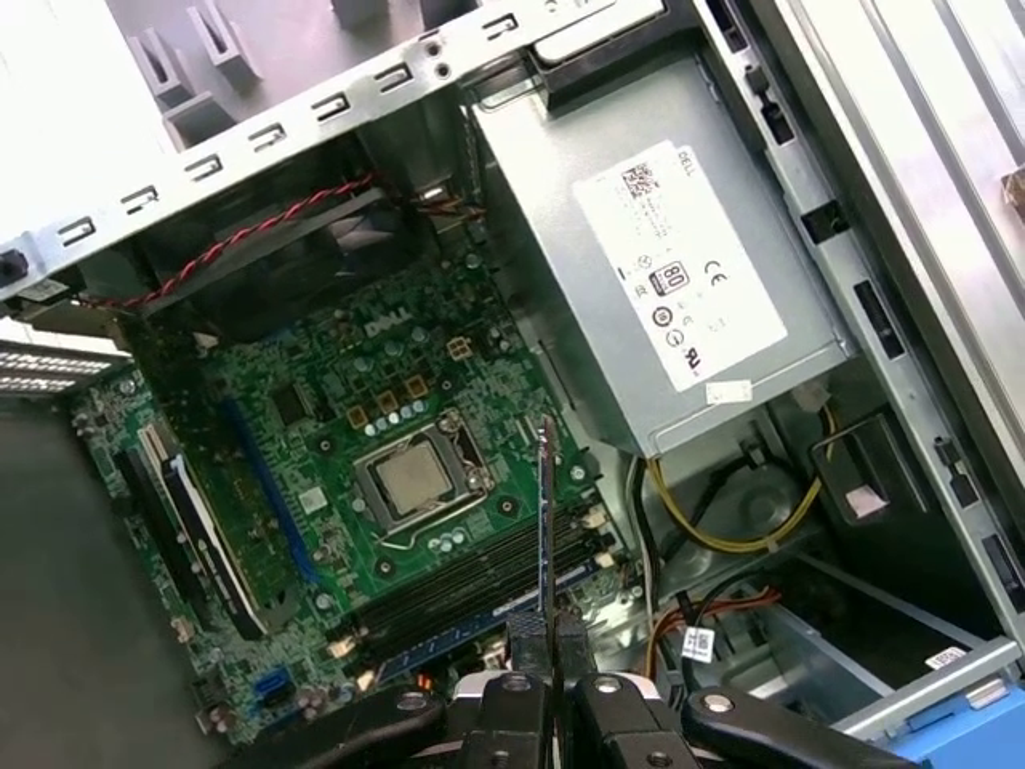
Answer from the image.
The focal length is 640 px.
Question: gripper aperture needed for the CPU socket? Reply in plain English.
Answer: The real width of the CPU socket is roughly 6.8 centimeters.

Question: Quick check: how far is the green motherboard at (349, 452) from the CPU socket at (428, 476)? Reply in plain English.
Answer: Between the green motherboard at (349, 452) and the CPU socket at (428, 476), the distance is 4.6 centimeters.

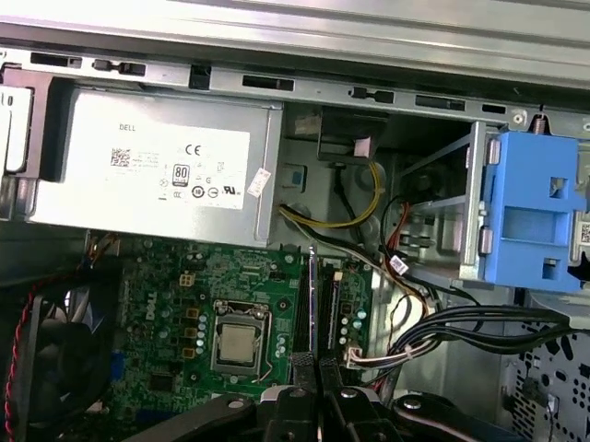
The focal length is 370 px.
Question: Quick check: how far is the green motherboard at (209, 312) from the CPU socket at (242, 322)? Reply in plain English.
Answer: Between the green motherboard at (209, 312) and the CPU socket at (242, 322), the distance is 3.2 centimeters.

